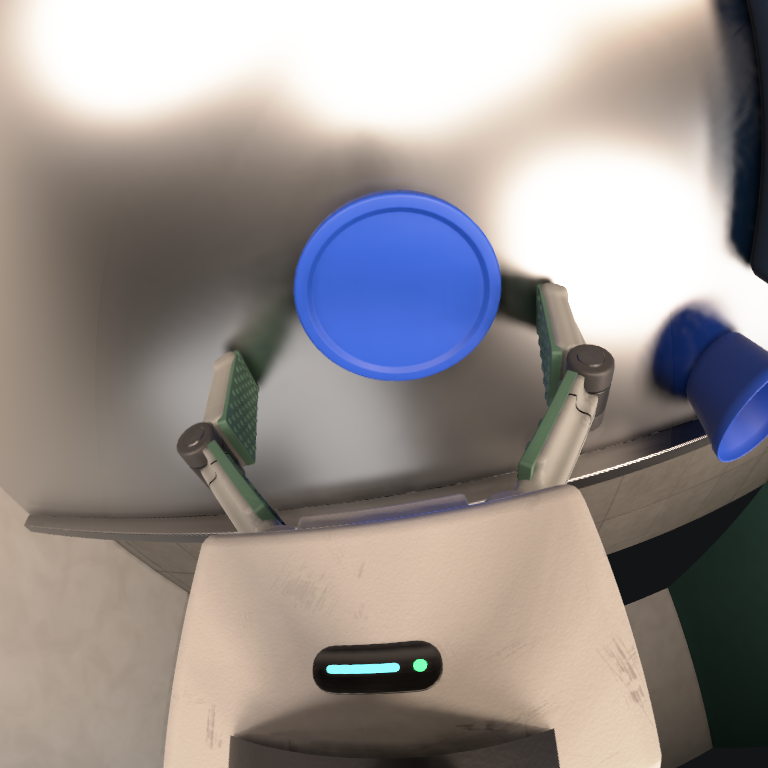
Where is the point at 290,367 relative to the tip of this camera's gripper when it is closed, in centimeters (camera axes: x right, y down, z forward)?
(-4.3, 1.2, 0.8)

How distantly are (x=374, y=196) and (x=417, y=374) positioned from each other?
77mm

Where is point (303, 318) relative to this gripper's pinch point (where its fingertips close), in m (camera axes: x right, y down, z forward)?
(-0.032, -0.006, -0.017)

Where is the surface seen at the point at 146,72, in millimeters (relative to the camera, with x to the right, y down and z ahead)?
(-87, -114, 79)

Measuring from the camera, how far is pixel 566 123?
0.326 ft

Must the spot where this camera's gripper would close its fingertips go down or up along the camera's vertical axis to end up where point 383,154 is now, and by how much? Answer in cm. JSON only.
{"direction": "up", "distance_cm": 6.0}

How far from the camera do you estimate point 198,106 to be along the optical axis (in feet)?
0.303

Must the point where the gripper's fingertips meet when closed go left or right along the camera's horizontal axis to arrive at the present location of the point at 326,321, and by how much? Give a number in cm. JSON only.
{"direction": "left", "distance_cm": 2.3}

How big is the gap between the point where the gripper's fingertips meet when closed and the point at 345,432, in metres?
0.061

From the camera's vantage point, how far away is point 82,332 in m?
0.146

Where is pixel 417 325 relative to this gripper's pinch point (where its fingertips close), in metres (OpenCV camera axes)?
(0.013, -0.004, -0.012)

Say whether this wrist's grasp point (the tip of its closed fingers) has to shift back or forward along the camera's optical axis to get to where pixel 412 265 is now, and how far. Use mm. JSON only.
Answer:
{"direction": "back", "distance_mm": 28}

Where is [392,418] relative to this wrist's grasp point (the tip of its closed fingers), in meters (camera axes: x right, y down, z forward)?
(0.004, 0.037, 0.030)

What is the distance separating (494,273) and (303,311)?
0.244 ft

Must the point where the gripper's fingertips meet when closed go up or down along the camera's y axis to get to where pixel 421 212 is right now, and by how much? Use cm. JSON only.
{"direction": "up", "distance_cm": 3.9}

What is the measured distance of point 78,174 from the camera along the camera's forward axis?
0.322 feet

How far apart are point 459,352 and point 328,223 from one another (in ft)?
0.244

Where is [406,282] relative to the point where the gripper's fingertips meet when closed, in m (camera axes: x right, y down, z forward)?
(0.008, -0.018, -0.023)

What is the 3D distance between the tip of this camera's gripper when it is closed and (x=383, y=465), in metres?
0.086

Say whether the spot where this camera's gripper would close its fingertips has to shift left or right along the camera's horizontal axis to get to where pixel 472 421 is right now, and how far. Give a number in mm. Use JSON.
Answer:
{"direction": "right", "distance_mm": 47}
